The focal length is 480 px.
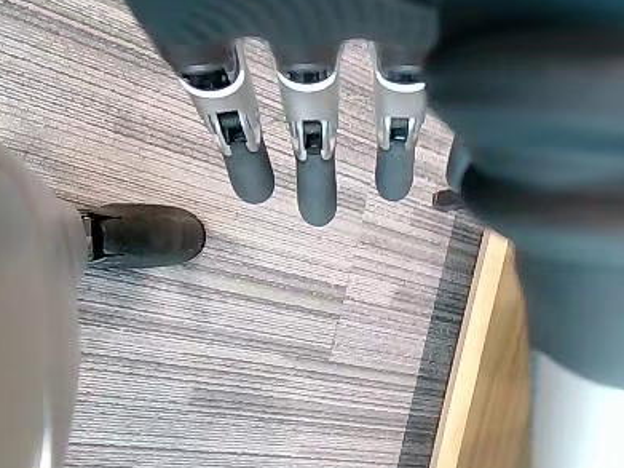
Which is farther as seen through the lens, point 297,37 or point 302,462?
point 302,462

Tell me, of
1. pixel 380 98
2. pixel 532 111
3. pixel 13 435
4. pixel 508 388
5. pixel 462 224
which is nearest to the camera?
pixel 532 111

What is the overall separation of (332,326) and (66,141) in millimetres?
353

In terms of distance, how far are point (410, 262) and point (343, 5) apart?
0.590m

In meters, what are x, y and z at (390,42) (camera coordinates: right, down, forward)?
(0.013, -0.030, 0.079)

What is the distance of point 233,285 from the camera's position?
558 mm

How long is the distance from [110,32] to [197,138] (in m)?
0.123

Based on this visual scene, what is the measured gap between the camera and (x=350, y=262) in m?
0.613

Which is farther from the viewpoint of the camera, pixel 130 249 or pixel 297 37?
pixel 130 249

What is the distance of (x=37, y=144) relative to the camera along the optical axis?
0.488 meters

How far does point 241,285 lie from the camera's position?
56.1cm

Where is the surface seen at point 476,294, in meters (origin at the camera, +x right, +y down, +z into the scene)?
(0.201, 0.073, 0.571)

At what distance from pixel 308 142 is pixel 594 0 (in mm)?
114

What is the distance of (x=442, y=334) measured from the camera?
66.8 centimetres

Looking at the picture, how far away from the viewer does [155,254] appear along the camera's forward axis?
0.494 meters

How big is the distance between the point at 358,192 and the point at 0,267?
20.00 inches

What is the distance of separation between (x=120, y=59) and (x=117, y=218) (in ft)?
0.533

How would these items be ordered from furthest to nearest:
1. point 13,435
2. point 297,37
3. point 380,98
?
point 380,98, point 13,435, point 297,37

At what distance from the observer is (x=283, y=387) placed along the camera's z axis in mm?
579

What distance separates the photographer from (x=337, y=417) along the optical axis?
1.988 feet

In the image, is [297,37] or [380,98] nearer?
[297,37]

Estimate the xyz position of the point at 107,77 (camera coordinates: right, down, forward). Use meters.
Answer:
(-0.201, -0.153, 0.512)

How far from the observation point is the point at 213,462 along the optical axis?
0.546 meters
